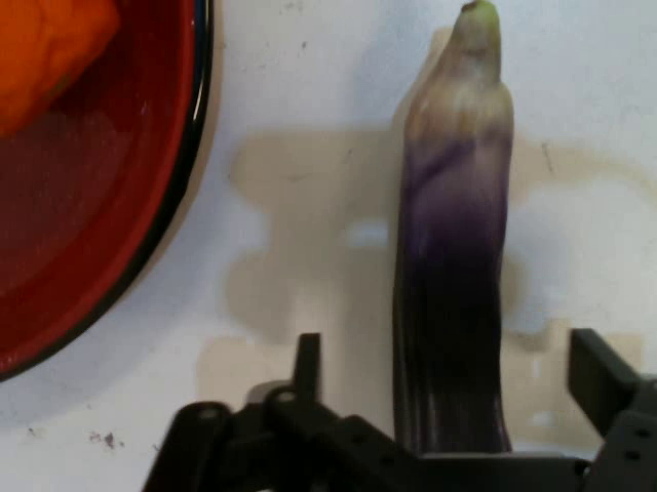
Depth order question: does the red plate located at (x=103, y=205) come after the spot at (x=2, y=422) going away from the camera? True or false? false
What distance is the spot located at (x=40, y=41) from the camera at? Give it in mm. Leave out the unit. 145
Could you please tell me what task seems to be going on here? Possibly picking up an eggplant
Roughly how far is the spot at (x=630, y=166) from the spot at (x=528, y=448) in the actual scene? Give it in mm. Leave out the unit. 104
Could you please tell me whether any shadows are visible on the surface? Yes, there are shadows.
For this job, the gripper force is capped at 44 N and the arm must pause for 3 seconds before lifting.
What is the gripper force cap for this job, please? The gripper force is capped at 44 N.
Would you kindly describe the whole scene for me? A long purple eggplant with a pale top lies on a white surface, with dark gripper fingers on either side of its lower end. At the upper left is part of a red dish with a dark rim, holding a bright orange object. Soft shadows and a few small dark marks are visible on the surface.
What's the as-the-crow-flies distance from the spot located at (x=40, y=41) to the red plate located at (x=103, y=205)? Give it in mm. Leave out the unit. 64
